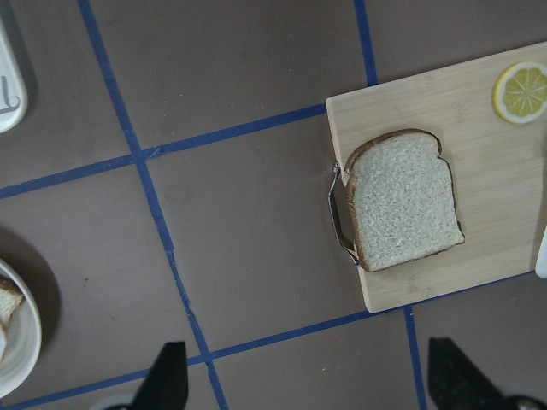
narrower than 70 mm, the bread at 399,192?
A: No
B: Yes

A

